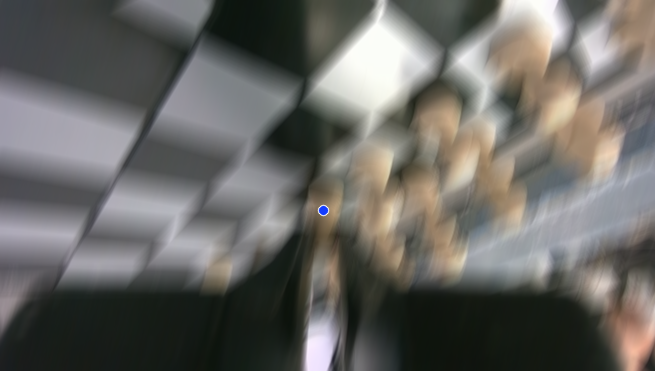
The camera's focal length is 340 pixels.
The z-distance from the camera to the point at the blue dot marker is one hundred fifty-one millimetres.
